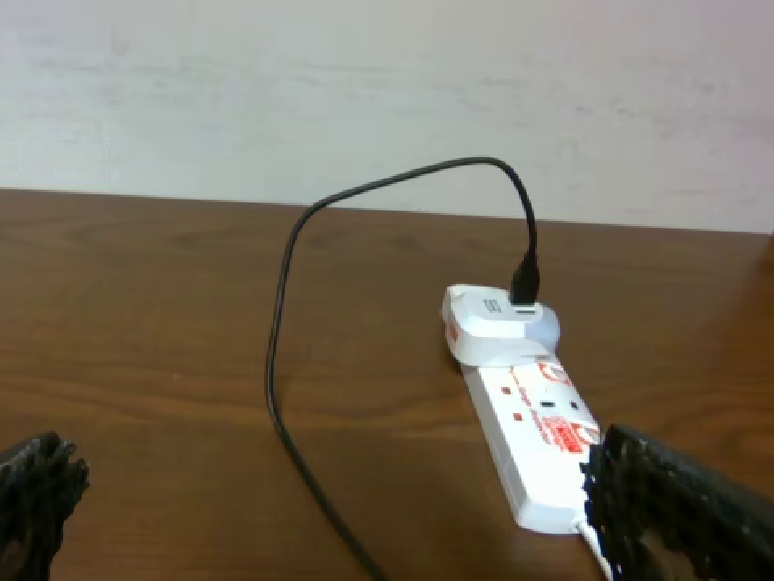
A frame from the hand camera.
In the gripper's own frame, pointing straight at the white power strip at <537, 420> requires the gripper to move down.
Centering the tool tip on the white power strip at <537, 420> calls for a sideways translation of 4.9 inches right.
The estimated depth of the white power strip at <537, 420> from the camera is 11.9 inches.
